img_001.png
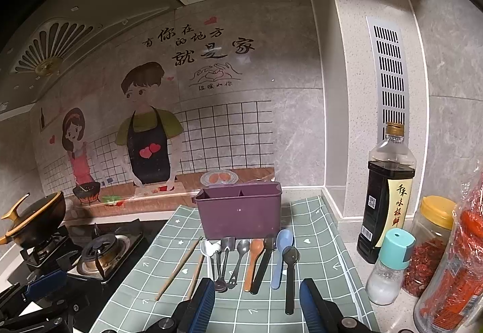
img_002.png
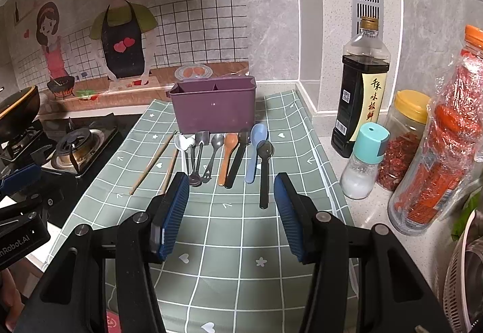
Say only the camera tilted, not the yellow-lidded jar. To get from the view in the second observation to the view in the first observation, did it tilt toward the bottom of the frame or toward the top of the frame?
Toward the top of the frame.

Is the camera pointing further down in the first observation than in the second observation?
No.

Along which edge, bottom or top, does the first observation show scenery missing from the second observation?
Top.

